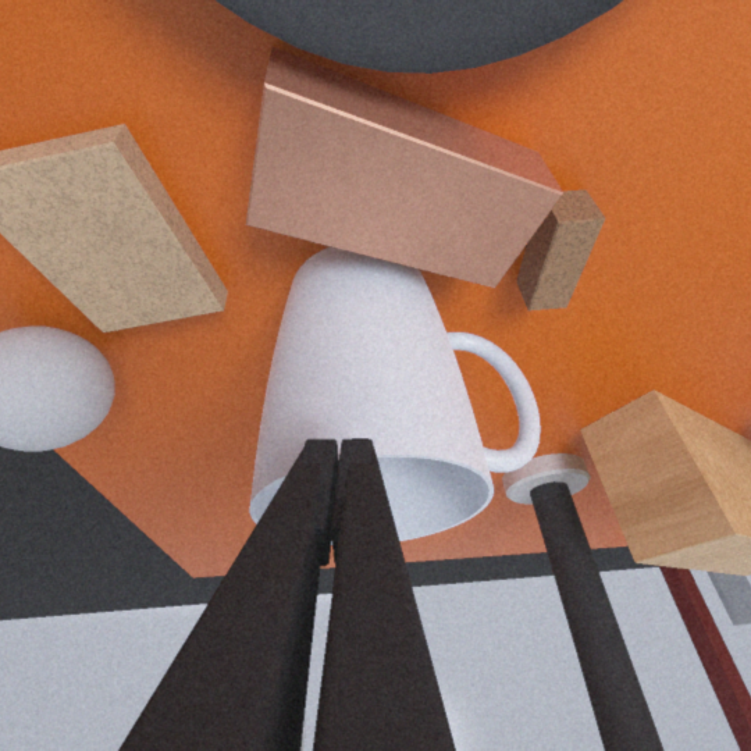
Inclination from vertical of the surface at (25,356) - 6°
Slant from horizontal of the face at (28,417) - 34°
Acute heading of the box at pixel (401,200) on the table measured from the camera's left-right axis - 19°
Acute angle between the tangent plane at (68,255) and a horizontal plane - 0°
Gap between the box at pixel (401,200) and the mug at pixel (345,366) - 1.0 centimeters
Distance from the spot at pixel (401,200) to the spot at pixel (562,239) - 8.1 centimeters
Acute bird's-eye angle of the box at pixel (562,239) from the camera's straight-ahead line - 1°
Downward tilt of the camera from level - 37°
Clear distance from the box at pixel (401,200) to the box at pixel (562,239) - 1.3 centimeters
